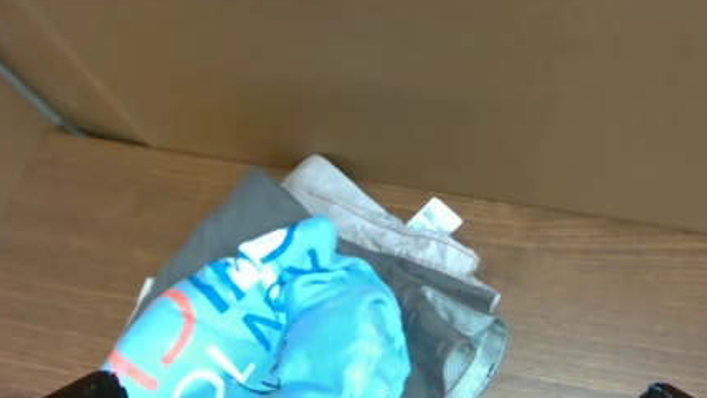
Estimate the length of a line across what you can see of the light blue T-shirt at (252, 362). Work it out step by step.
Real span ≈ 19.8 cm
Endpoints: (106, 363), (407, 361)
Span in the image = √((407 − 106)² + (363 − 361)²) = 301 px
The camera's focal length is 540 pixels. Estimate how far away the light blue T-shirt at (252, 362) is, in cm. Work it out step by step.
Depth = focal length × real span ÷ span in the image = 540 × 19.8 ÷ 301 = 35.5 cm
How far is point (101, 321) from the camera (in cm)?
47.7
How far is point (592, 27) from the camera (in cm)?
30.5
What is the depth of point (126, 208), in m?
0.529
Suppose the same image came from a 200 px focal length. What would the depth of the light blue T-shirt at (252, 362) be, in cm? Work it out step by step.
Depth = focal length × real span ÷ span in the image = 200 × 19.8 ÷ 301 = 13.2 cm
